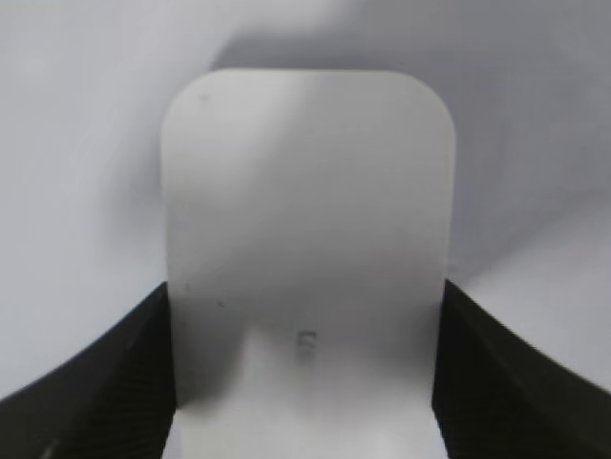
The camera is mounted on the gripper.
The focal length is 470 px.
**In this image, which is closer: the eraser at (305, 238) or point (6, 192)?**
the eraser at (305, 238)

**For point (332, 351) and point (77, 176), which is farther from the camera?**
point (77, 176)

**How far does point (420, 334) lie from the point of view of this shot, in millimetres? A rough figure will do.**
106mm

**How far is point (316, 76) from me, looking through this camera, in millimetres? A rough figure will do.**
97mm

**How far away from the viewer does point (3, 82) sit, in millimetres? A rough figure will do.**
134mm

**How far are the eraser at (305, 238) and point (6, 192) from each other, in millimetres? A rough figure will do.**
103mm

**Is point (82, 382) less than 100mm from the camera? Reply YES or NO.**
YES

